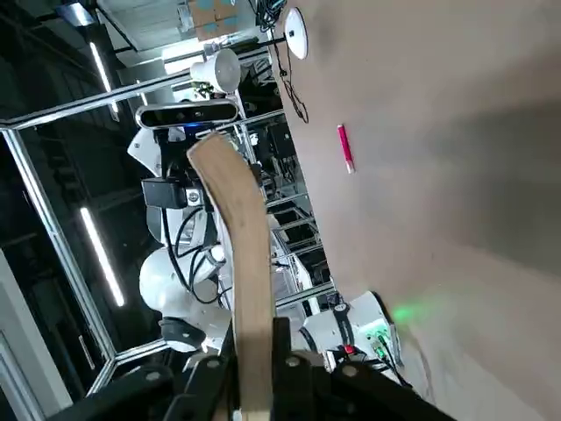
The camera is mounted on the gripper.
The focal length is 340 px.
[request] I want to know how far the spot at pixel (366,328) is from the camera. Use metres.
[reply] 0.996m.
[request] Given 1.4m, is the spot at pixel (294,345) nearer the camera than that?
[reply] Yes.
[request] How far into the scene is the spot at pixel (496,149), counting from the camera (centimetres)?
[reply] 39.9cm.
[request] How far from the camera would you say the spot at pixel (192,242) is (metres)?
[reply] 0.511m.
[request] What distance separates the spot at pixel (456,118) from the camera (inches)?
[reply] 17.8in.
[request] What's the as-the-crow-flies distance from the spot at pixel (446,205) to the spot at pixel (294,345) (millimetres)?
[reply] 637mm.
